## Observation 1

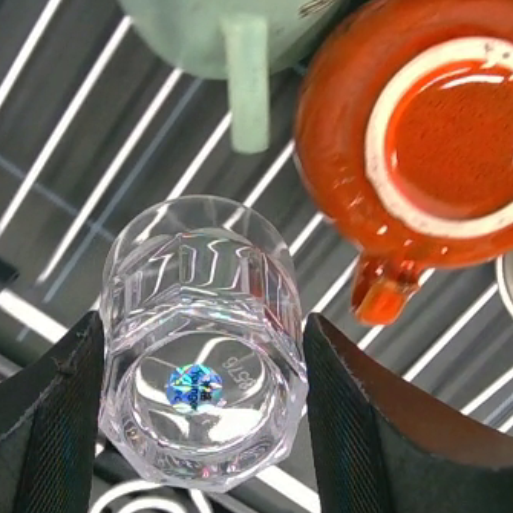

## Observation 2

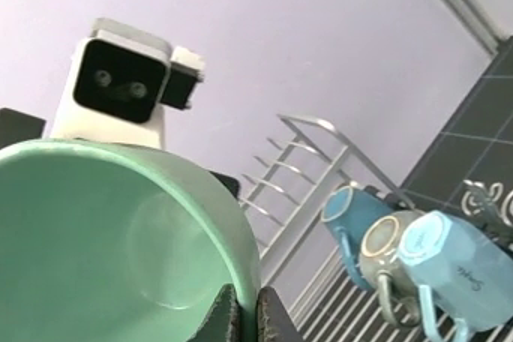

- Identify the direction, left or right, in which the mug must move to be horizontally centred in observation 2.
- left
